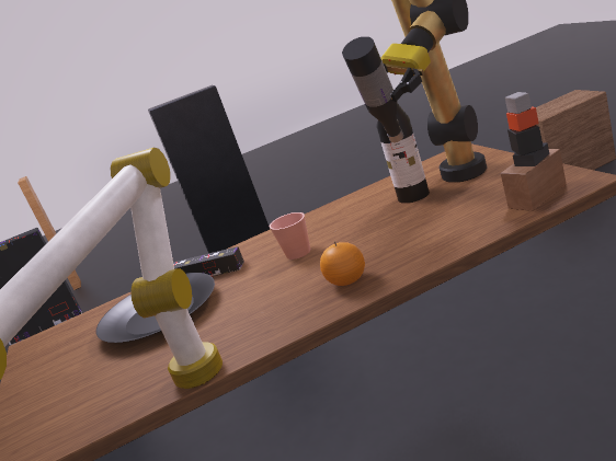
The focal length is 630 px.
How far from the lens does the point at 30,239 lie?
216.2cm

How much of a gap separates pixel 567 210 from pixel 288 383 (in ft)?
4.459

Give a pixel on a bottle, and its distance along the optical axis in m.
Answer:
(405, 161), 1.399 m

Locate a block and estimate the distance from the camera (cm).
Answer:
[523, 119], 117.6 cm

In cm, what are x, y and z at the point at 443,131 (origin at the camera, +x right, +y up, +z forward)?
(31.0, 22.6, 142.6)

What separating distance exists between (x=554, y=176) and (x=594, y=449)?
78.2cm

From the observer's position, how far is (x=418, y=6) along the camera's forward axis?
123.4cm

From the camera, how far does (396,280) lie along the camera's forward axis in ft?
3.694

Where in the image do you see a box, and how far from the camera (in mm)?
(213, 263), 1406 mm

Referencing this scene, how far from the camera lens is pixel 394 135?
4.064 feet

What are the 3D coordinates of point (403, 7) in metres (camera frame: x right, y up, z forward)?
(0.197, 0.459, 1.276)

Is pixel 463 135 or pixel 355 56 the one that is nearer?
pixel 355 56

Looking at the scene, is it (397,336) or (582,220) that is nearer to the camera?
(397,336)

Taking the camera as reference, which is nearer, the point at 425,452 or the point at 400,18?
the point at 400,18

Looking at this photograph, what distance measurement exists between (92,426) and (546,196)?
3.019ft

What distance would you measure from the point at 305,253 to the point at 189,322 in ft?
1.329

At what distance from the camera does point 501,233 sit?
1158mm

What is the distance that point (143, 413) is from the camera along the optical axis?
1.003 m

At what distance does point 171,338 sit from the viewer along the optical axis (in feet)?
3.301

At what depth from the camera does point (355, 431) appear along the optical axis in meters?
1.922
